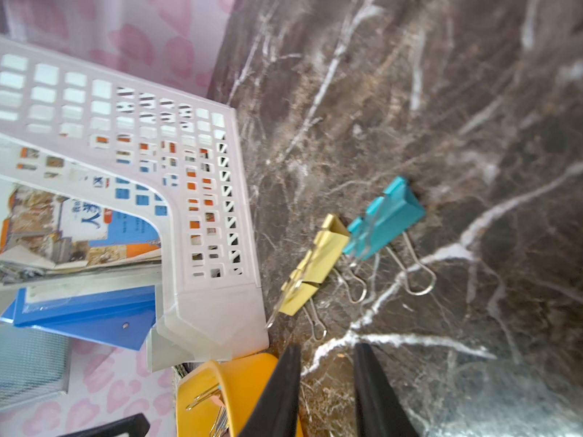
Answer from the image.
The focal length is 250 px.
Which direction of camera yaw, right or left, would take the teal clip at pixel (395,211) farther from the middle of the image?
A. right B. left
Answer: B
Hooking the teal clip at pixel (395,211) and towing it leftward across the picture would take it which way, away from the centre or toward the centre?
A. away from the centre B. toward the centre
Answer: B
